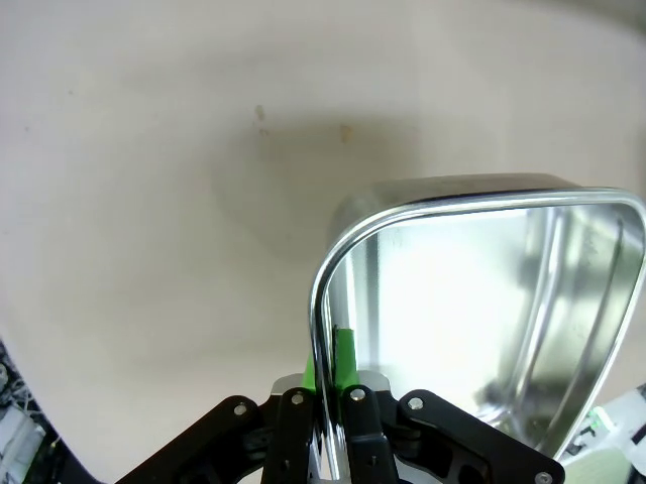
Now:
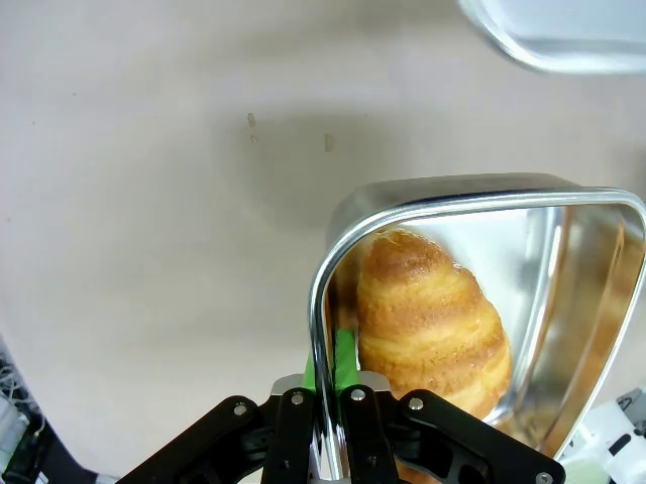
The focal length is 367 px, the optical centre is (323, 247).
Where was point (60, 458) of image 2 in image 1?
[74, 469]
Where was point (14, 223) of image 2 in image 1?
[13, 235]
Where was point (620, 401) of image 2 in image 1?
[642, 390]
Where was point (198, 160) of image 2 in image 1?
[204, 159]
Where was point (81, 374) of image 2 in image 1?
[91, 389]
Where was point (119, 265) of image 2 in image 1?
[125, 275]
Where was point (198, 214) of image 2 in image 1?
[206, 216]
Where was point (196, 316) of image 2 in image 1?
[209, 324]
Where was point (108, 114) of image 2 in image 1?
[105, 114]
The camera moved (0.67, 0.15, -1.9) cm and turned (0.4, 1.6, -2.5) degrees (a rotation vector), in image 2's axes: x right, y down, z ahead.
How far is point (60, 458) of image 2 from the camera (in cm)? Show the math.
Same point in image 1: (74, 469)
Lens distortion: too large to triangulate
Depth by eye ≈ 112.2 cm
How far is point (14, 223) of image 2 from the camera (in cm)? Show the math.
Same point in image 1: (13, 235)
Lens distortion: too large to triangulate
Depth by eye ≈ 25.2 cm
